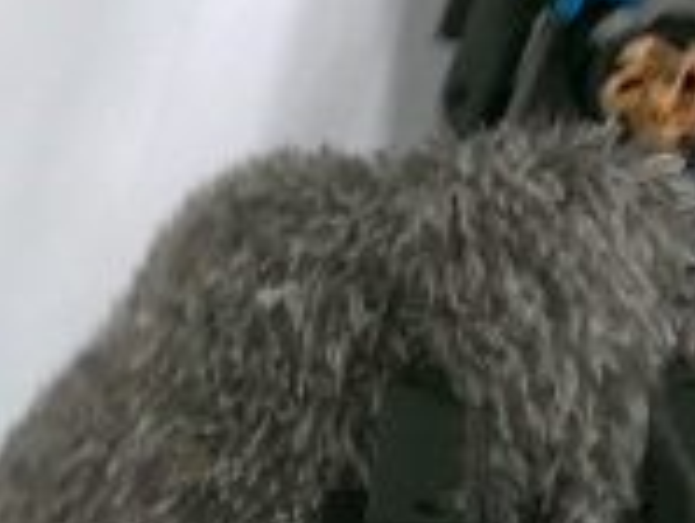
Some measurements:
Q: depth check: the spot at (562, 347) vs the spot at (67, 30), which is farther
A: the spot at (67, 30)
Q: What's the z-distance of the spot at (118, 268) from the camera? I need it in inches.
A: 8.0 inches
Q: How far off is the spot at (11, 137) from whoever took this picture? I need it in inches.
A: 8.5 inches
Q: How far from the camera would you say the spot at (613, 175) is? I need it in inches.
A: 4.2 inches
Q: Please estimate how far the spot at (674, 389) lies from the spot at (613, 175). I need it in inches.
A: 1.0 inches
